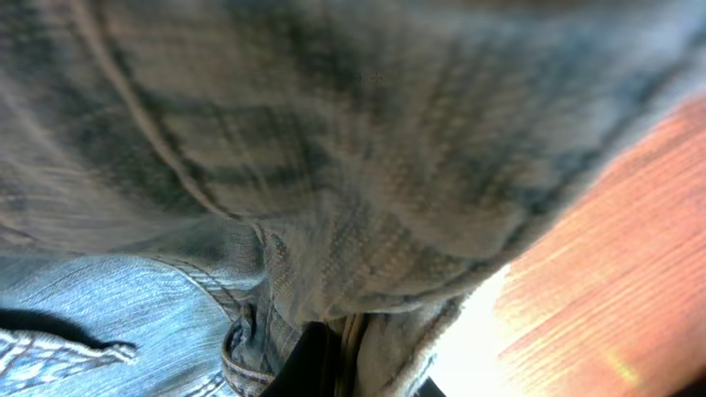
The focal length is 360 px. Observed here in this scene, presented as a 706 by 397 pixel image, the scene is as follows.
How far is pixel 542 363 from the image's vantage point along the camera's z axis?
274 millimetres

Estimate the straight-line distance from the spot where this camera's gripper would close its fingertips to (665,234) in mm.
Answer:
268

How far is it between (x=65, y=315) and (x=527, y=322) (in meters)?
0.264

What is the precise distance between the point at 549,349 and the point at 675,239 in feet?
0.389

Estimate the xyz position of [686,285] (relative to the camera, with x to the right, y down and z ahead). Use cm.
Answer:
(26.2, 6.8, 28.0)

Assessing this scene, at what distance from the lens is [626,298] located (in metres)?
0.267

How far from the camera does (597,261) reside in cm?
24.2

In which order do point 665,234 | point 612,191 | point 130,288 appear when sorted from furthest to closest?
point 665,234, point 612,191, point 130,288

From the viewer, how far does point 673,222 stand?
24.5 cm

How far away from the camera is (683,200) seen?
239mm

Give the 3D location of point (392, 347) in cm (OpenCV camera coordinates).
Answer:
(0.8, 3.0, 7.2)

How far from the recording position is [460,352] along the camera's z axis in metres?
0.244

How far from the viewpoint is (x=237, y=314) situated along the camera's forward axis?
0.523ft

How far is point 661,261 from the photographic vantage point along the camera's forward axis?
0.853 feet

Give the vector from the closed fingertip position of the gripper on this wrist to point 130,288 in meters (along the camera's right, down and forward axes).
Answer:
(-0.091, 0.003, 0.051)

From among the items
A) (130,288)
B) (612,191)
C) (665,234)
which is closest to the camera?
(130,288)

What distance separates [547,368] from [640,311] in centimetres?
8.6

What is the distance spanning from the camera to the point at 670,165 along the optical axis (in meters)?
0.223

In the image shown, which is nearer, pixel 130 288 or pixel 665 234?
pixel 130 288

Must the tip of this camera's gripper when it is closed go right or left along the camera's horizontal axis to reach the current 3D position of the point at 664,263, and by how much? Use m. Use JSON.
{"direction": "right", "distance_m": 0.230}

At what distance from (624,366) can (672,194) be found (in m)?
0.167

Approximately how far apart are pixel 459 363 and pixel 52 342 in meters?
0.229

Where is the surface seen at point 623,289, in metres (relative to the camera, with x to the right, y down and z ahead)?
(0.200, 0.067, 0.262)

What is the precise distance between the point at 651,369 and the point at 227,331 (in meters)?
0.374
